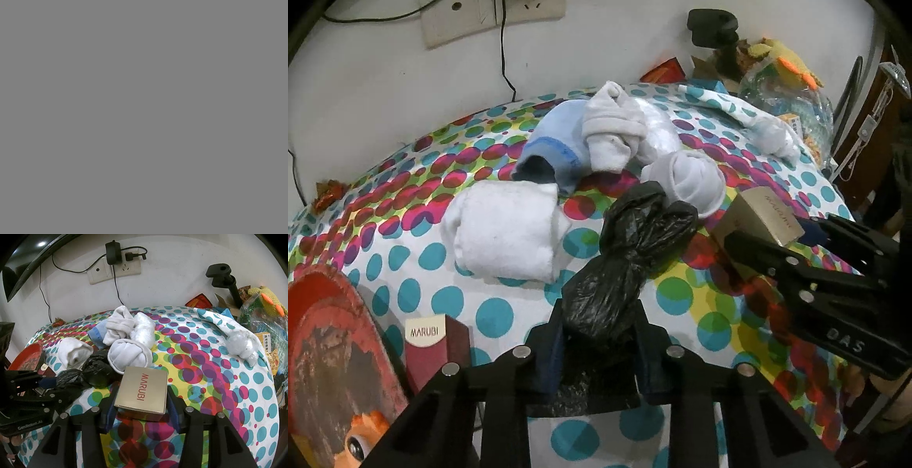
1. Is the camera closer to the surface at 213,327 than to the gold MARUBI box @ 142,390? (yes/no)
No.
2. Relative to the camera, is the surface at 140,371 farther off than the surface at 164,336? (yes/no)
No.
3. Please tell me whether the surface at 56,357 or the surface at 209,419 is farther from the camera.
The surface at 56,357.
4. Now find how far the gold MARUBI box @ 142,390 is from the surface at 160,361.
About 87 millimetres.
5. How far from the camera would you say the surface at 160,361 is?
About 173 millimetres.
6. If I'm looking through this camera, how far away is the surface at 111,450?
About 90 millimetres.
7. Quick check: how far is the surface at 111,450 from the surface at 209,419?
About 108 millimetres.
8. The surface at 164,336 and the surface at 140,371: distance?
About 131 millimetres.
